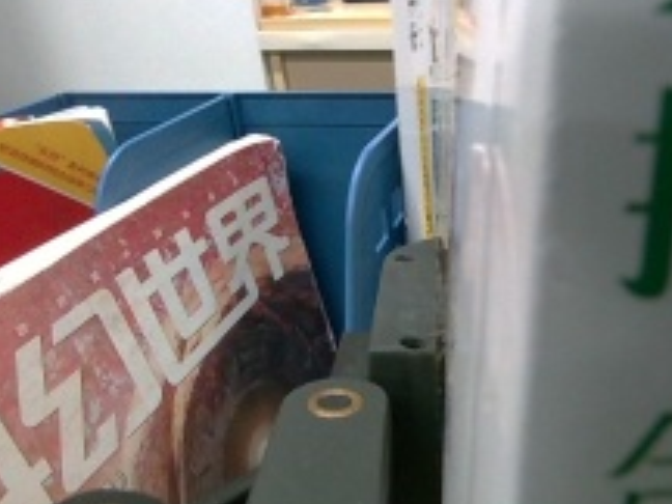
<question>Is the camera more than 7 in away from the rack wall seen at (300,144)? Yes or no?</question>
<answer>Yes.</answer>
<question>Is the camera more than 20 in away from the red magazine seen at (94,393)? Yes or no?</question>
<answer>No.</answer>
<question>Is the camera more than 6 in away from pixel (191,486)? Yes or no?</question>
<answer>Yes.</answer>
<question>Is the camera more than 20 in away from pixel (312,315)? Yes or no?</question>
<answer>No.</answer>
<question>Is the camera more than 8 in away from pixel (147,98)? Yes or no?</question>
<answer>Yes.</answer>
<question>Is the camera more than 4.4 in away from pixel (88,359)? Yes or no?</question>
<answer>Yes.</answer>
